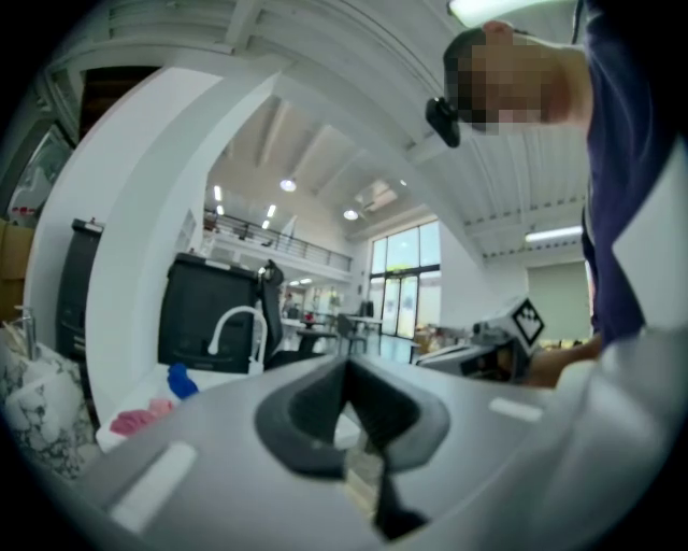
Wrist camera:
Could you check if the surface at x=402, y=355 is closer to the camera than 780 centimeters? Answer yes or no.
yes
